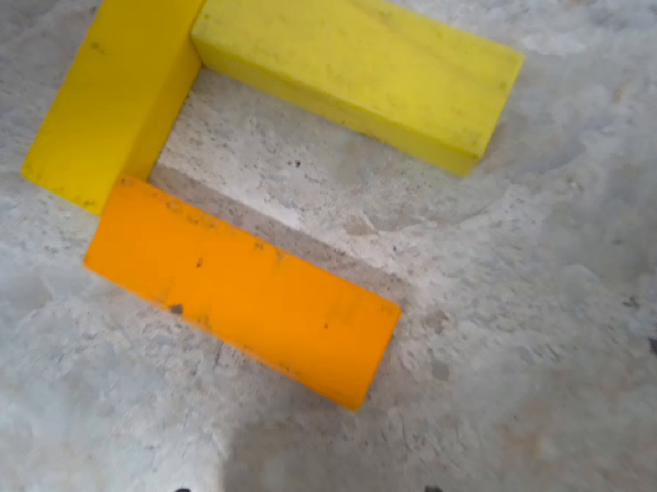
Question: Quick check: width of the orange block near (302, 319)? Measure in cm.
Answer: 2.7cm

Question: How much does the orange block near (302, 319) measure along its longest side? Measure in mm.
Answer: 86mm

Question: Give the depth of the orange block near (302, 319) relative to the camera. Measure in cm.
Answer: 9.9cm

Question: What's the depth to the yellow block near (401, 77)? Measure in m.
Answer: 0.101m

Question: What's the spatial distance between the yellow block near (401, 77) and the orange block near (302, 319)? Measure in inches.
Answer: 2.6in

